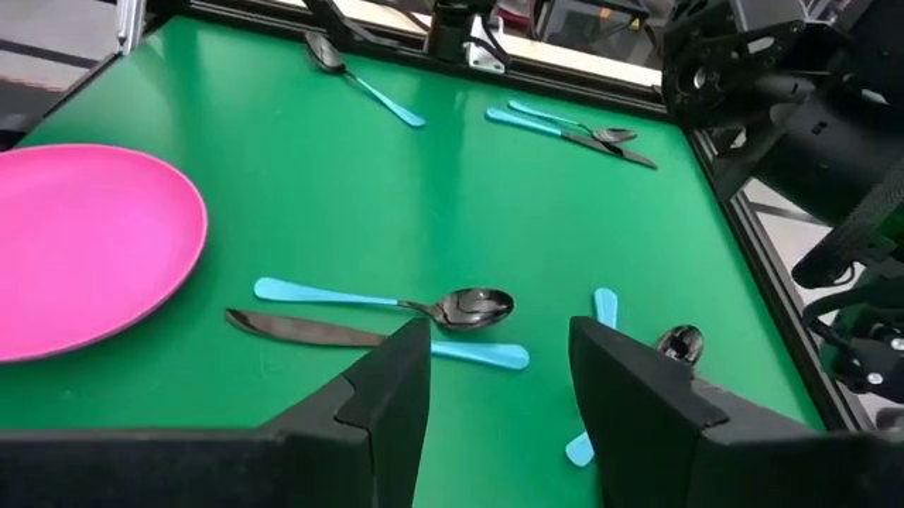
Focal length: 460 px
- Would it be wrong to say the blue handle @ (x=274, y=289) is in the right half of the picture?
- yes
- A hand reaching in from which edge of the photo is less likely to knock the blue handle, left or right?
- right
